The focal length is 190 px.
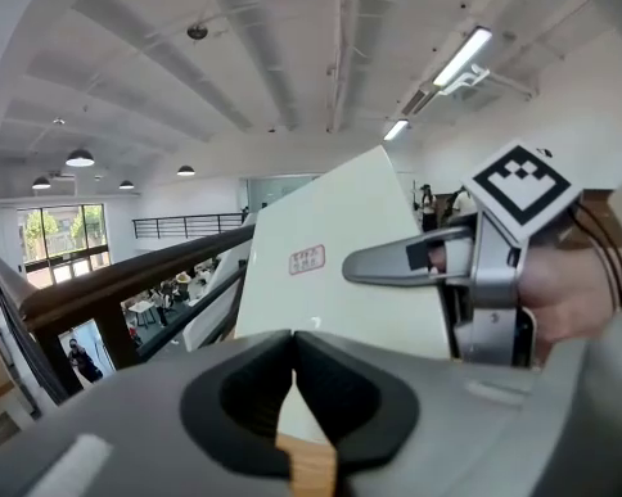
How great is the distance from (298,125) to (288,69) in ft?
8.128

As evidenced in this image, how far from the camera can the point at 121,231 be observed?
5.318m

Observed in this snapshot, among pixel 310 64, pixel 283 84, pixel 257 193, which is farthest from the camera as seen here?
pixel 257 193

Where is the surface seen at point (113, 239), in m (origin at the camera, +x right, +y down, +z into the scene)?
(-7.162, -0.217, 5.056)

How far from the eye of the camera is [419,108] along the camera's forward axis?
279.0 centimetres

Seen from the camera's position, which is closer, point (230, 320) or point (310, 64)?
point (230, 320)

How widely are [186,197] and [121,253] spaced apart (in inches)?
141.65

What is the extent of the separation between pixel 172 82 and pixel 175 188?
3935mm

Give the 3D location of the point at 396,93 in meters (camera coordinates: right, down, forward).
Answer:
(1.812, -3.095, 3.139)

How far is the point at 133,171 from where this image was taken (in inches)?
196.07

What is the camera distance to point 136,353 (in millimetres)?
316

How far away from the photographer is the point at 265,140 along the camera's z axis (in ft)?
16.993

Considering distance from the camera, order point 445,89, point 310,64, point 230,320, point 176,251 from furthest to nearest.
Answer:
point 310,64, point 445,89, point 230,320, point 176,251

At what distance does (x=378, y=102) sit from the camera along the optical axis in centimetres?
356.8

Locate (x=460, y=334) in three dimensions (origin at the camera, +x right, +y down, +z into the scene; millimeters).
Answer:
(112, 64, 122)

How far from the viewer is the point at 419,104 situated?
2.601 m

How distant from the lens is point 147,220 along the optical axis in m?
5.714

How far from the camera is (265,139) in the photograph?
516.7 cm

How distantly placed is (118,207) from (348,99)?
26.968ft

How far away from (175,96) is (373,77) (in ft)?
12.772

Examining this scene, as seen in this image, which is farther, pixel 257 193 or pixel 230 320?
pixel 257 193

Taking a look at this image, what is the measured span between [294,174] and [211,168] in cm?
268.6

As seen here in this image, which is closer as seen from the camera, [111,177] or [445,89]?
[445,89]
